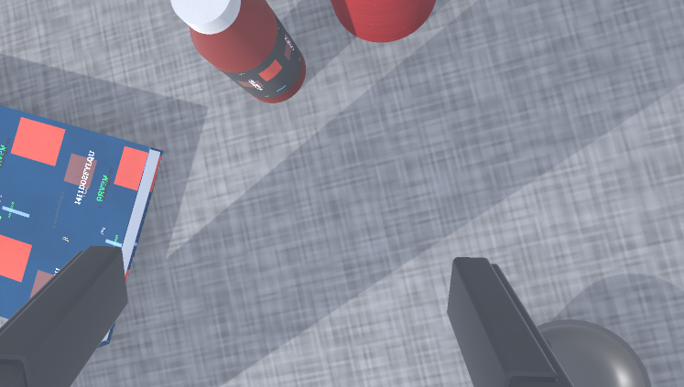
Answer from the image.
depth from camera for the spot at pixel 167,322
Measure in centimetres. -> 36.9
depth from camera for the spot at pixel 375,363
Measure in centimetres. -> 34.8
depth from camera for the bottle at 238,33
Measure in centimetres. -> 26.1
